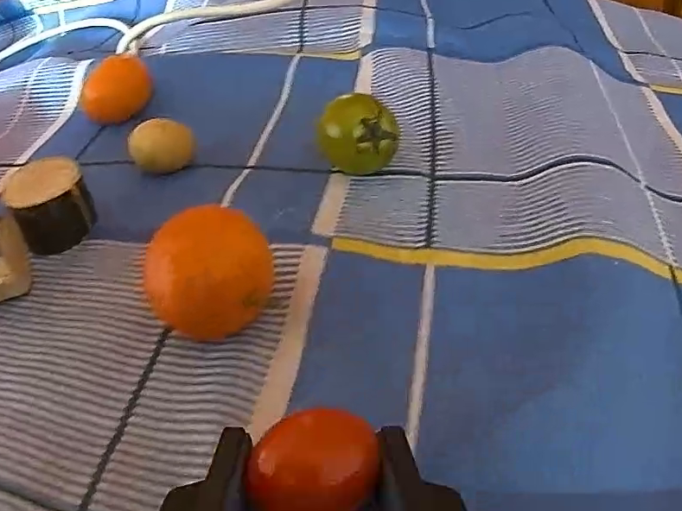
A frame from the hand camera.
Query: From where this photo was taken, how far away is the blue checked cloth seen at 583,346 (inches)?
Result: 5.6 in
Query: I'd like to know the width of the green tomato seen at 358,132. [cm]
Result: 3.3 cm
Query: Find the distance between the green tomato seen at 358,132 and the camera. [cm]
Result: 19.3 cm
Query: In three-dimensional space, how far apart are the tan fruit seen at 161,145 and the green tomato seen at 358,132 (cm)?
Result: 8.5 cm
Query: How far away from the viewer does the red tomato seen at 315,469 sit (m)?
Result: 0.102 m
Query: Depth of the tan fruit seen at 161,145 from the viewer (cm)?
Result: 21.5 cm
